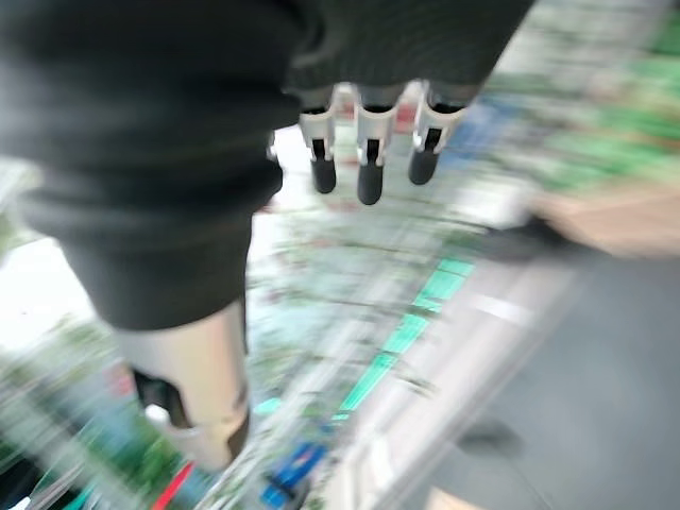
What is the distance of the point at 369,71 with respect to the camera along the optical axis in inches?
2.67

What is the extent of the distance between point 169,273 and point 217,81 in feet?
0.139

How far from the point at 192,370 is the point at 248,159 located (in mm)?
87

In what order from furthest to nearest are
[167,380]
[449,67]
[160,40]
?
[167,380] > [449,67] > [160,40]

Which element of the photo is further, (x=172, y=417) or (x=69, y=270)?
(x=172, y=417)

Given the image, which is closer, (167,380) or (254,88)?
(254,88)

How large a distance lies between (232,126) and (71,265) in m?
0.049

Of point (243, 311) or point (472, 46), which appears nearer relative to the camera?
point (472, 46)

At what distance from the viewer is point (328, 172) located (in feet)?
0.539

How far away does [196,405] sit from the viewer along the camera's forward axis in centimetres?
13.6

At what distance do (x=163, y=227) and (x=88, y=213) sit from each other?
0.043 ft

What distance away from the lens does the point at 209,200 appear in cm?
6.7

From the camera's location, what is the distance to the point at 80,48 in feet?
0.152

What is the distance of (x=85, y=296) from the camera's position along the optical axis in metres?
0.084

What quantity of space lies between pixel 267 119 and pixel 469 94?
0.172 feet

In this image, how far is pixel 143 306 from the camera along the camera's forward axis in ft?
0.283

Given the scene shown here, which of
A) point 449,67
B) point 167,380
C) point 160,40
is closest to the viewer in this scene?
point 160,40

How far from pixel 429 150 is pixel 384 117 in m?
0.028

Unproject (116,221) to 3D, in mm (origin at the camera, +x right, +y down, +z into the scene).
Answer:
(-39, -9, 64)

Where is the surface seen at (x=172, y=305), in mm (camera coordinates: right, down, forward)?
(-45, 10, 99)

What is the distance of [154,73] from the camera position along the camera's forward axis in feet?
0.166

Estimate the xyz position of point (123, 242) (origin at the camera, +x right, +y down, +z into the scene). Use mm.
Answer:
(-40, -6, 67)

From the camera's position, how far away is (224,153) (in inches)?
2.47
